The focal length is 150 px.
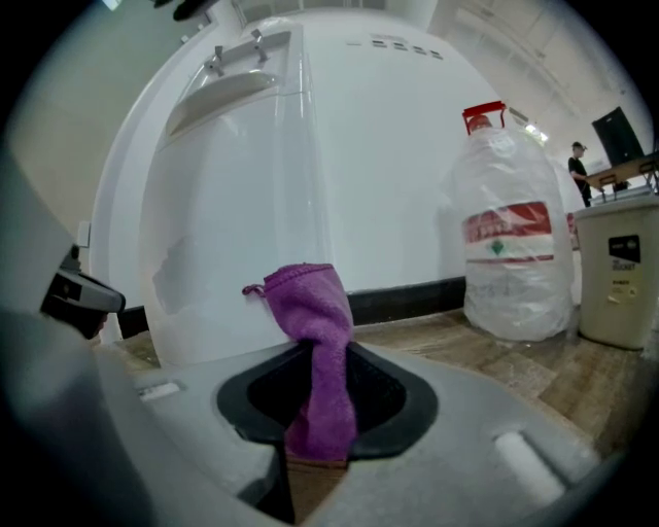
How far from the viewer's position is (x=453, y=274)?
0.400m

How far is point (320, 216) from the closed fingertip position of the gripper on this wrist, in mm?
361

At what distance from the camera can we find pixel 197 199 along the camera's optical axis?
433mm

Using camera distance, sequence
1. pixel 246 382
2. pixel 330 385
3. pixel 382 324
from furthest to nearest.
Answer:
pixel 382 324 > pixel 330 385 > pixel 246 382

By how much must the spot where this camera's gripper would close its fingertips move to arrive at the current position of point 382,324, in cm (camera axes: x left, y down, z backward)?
(-15.1, 11.9, -29.4)

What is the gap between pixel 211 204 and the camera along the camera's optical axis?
0.433 metres

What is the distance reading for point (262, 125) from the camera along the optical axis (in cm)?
42.6

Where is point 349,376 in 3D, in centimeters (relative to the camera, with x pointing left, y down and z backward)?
(-1.3, 7.9, -9.3)

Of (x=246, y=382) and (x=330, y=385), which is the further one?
(x=330, y=385)

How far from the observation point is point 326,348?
0.093 metres

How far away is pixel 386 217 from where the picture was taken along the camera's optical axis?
40.9 cm

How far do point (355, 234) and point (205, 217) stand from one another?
0.498 meters

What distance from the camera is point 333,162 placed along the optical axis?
415mm

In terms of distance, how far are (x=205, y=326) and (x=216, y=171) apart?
21.33 inches

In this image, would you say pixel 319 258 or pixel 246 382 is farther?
pixel 319 258

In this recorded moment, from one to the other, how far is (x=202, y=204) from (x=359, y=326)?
65.5cm

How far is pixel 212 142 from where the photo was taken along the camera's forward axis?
439 millimetres

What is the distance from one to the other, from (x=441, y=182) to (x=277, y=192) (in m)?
0.511

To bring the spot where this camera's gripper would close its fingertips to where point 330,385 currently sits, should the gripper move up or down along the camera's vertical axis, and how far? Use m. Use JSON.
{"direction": "down", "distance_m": 0.033}

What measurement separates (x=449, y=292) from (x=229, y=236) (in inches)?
27.07

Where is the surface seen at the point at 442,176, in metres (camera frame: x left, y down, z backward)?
(-0.361, -0.279, -0.398)

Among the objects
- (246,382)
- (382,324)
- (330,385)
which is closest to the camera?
(246,382)

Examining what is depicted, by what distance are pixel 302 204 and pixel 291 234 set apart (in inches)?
3.55

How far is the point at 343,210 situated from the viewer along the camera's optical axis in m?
0.415

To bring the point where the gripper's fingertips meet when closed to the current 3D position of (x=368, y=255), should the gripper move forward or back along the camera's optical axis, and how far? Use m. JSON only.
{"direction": "forward", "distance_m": 0.306}

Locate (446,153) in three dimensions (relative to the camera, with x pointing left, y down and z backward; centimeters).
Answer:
(-40.1, -37.7, -39.5)

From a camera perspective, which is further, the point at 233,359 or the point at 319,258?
the point at 319,258
